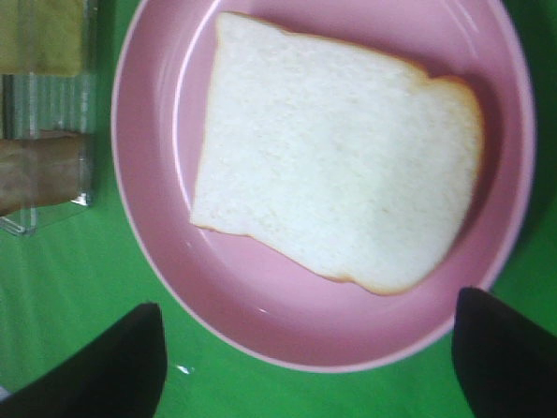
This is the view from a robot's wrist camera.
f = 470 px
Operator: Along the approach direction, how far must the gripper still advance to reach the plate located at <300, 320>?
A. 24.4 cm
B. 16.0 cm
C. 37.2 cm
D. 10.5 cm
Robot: D
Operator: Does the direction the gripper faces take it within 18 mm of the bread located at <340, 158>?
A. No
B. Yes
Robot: A
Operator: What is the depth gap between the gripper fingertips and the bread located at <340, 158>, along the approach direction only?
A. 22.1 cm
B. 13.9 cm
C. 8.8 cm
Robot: C
